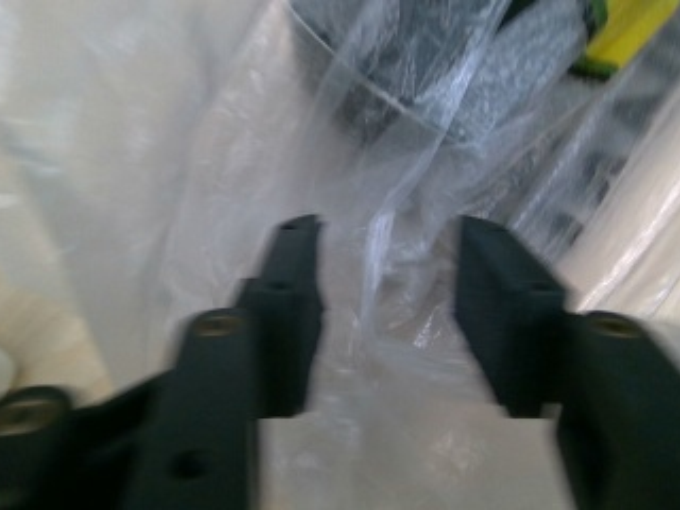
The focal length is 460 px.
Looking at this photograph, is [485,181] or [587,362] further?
[485,181]

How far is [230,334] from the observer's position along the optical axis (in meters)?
0.07

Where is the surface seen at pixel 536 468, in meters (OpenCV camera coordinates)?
(0.055, 0.060, 0.126)

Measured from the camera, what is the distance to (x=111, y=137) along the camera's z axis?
5.52 inches

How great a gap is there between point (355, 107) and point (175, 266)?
67mm

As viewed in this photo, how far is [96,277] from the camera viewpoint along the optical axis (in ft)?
0.46

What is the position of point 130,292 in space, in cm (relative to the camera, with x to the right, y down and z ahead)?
(-6.1, 1.1, 13.7)

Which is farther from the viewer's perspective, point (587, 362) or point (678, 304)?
point (678, 304)

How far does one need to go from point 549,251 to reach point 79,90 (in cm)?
15.2

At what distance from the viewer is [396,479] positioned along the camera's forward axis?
12.7cm

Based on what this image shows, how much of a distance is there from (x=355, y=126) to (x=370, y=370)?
6.8cm

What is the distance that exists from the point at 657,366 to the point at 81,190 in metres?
0.15

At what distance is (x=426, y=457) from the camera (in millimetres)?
127

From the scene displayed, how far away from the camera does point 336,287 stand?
0.12 meters

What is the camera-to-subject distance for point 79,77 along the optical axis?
0.489 feet

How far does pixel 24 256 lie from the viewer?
140 mm

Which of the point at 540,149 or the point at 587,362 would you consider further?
the point at 540,149
